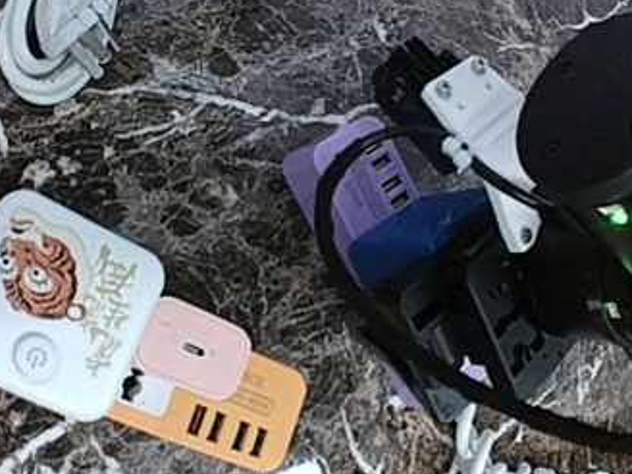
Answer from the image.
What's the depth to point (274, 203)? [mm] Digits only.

332

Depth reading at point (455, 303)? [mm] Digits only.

254

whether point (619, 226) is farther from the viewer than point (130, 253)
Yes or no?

No.

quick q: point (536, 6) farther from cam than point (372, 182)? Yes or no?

Yes.

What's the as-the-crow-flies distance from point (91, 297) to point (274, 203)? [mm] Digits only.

158

